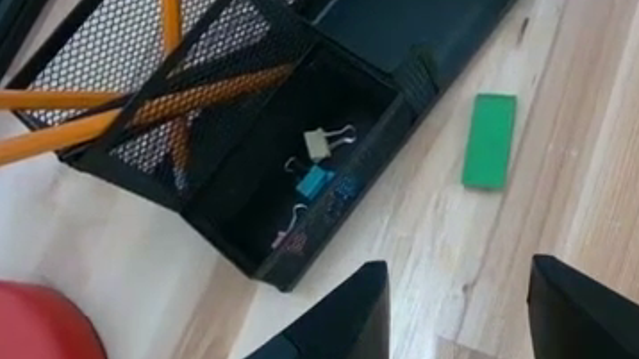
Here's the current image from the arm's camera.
> Depth to the green eraser at 488,141, please. No need to be exact.
roughly 0.26 meters
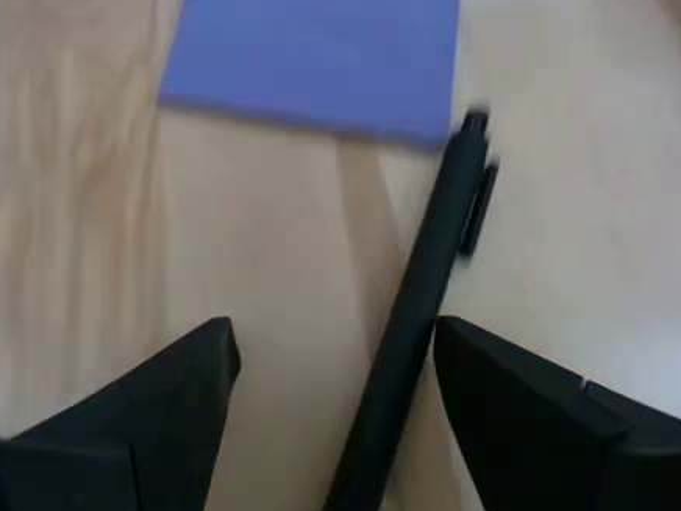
> Depth to the black pen at 419,299, please. No need to be exact.
roughly 0.11 meters
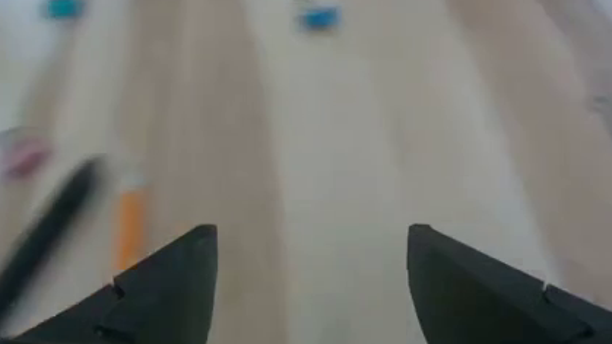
> Depth to the spot at pixel 263,209, please. No need to be exact.
roughly 0.17 meters
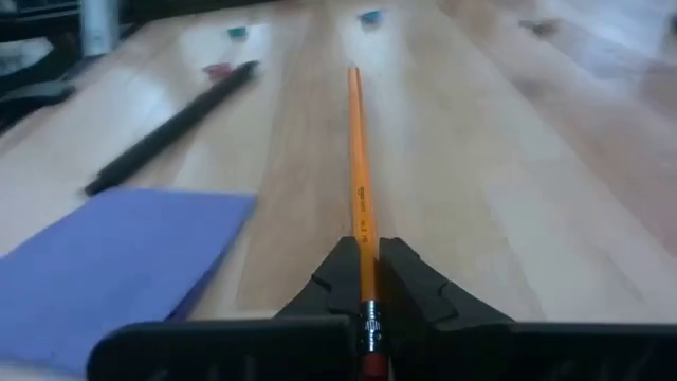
> Depth to the black pen at 169,126, please. No need to be exact.
roughly 0.18 meters
